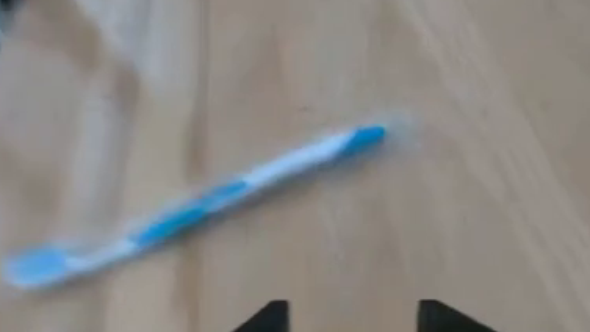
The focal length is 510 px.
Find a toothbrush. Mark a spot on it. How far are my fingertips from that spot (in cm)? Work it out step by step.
Where the fingertips would meet: pixel (354, 319), depth ≈ 10.9 cm
Toothbrush: pixel (49, 263), depth ≈ 23.8 cm
Forward = object depth - fingertip depth = 23.8 - 10.9 = 12.9 cm
Right of the fingertips ≈ -13.2 cm
Down from the fingertips ≈ -0.4 cm
Total distance = √(forward² + right² + down²) = √(12.9² + (-13.2)² + (-0.4)²) = 18.5 cm
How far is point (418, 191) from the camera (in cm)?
19.0
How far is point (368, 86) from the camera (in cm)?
23.4
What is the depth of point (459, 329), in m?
0.09
